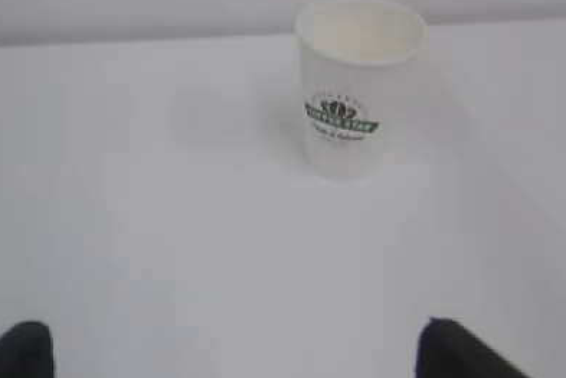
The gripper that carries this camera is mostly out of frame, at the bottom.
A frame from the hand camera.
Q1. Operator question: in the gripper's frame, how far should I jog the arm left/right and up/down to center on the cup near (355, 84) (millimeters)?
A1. 85 right, 35 down

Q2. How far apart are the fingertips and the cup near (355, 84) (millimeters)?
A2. 384

